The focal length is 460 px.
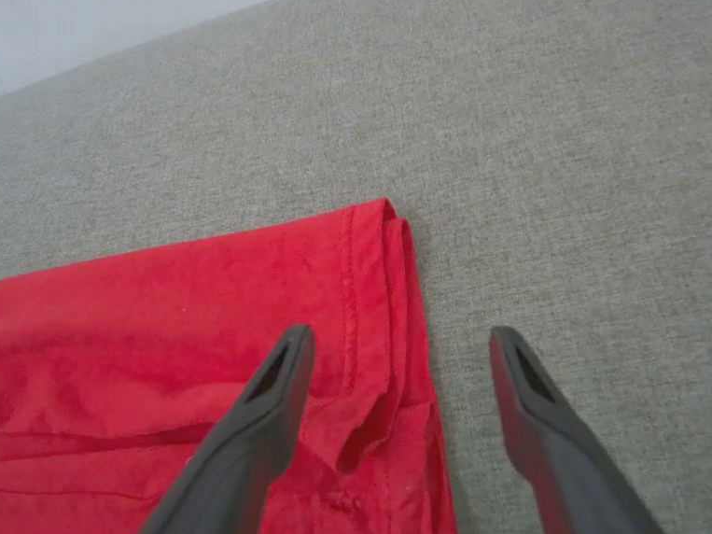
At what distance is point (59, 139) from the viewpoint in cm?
31.5

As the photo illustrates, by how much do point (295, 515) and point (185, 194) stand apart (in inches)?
6.40

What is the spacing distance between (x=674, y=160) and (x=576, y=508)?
0.535 ft

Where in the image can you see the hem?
[387,320]

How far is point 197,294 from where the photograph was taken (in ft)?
0.608

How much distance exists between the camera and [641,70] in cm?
19.9

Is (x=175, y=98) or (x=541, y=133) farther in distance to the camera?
(x=175, y=98)

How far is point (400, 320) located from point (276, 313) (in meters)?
0.046

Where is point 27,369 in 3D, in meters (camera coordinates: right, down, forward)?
(-0.138, 0.043, 0.204)

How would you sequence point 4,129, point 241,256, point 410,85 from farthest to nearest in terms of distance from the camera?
1. point 4,129
2. point 410,85
3. point 241,256

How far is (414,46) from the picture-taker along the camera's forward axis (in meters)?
0.255

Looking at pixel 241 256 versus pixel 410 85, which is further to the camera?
pixel 410 85

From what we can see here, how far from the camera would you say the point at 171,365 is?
0.592ft

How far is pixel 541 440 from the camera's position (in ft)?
0.246

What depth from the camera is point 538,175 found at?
0.605ft

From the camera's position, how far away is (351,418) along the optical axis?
0.144 meters

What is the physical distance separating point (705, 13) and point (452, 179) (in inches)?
6.23

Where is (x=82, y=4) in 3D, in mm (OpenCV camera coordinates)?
(-276, -266, 492)
